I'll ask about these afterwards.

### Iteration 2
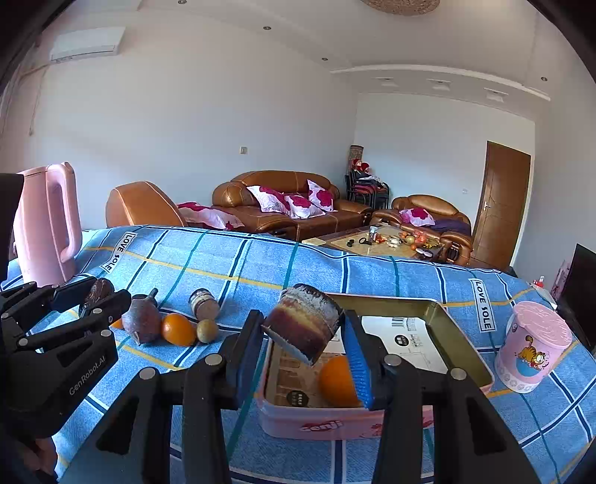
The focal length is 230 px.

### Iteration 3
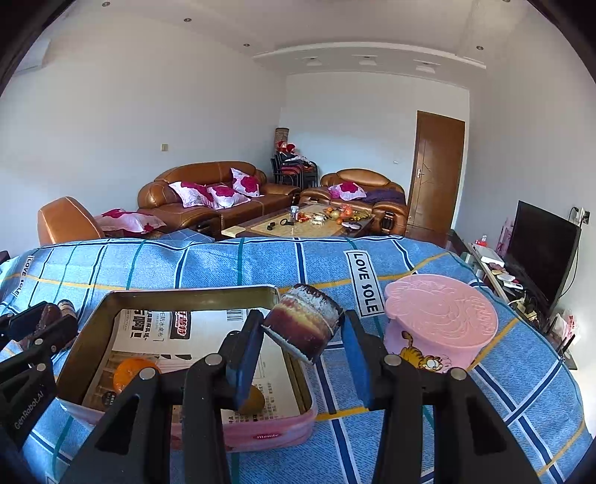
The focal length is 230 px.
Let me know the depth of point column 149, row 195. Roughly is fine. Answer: 6ft.
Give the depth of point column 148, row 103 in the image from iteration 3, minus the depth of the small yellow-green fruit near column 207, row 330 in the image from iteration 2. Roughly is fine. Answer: 5ft.
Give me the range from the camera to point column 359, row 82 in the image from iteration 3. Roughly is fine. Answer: 10ft.
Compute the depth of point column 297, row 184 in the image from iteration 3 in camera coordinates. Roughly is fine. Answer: 12ft.
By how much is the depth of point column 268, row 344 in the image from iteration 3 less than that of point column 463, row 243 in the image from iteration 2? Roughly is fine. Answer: 7ft.
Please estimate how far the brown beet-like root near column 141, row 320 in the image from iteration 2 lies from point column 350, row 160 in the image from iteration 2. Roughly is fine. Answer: 15ft.
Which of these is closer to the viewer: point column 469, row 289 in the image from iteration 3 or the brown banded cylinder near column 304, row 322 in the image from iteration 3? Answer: The brown banded cylinder near column 304, row 322 in the image from iteration 3.
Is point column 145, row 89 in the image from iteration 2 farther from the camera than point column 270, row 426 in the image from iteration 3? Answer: Yes.
